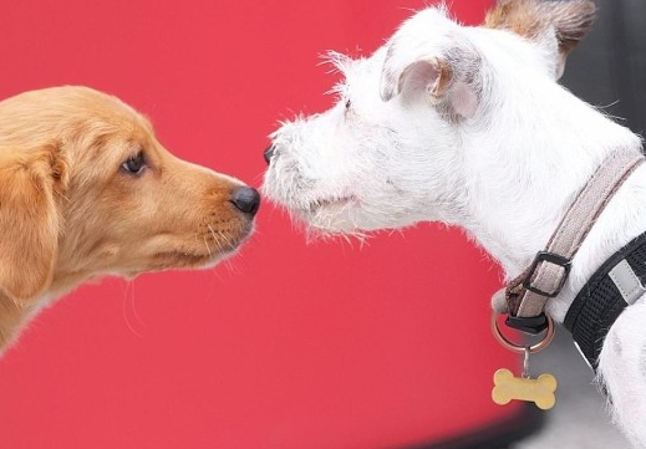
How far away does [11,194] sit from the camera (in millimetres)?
2977

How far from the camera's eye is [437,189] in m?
3.08

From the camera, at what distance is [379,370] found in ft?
16.0

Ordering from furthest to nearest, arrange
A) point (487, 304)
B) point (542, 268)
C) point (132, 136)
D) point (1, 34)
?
point (487, 304)
point (1, 34)
point (132, 136)
point (542, 268)

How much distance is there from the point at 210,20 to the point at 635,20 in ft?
18.0

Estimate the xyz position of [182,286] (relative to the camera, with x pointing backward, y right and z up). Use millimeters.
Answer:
(-4499, -507, -224)

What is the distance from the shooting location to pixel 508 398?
3089 mm

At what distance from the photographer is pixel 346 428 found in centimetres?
486

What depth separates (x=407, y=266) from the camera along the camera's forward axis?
4.89 metres

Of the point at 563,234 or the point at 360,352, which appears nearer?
the point at 563,234

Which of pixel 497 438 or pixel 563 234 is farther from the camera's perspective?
pixel 497 438

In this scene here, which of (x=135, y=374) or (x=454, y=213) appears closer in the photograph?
(x=454, y=213)

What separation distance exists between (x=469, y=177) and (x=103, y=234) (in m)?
0.99

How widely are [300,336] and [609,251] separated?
2060 mm

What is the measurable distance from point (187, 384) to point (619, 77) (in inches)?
181

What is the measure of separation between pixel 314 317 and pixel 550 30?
184 cm

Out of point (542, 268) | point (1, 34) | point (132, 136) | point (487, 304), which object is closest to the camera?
point (542, 268)

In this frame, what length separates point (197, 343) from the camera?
4559mm

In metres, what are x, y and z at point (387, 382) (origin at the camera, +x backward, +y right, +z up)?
(-4.91, 0.25, -0.62)

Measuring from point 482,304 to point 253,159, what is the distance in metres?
1.23

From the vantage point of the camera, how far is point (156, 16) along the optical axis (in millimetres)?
4350

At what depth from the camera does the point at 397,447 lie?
5.00 m

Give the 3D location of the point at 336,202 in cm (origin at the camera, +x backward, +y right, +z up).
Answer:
(-319, 3, 6)
